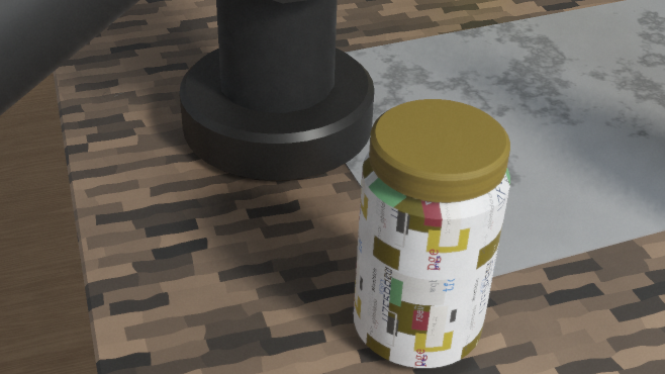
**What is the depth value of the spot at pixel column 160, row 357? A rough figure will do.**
Around 17 in.

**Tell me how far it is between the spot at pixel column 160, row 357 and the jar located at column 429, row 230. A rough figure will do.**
Around 6 in.

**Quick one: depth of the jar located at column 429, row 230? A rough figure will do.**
Around 15 in.

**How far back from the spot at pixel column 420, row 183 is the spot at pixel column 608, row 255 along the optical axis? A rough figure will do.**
Around 6 in.

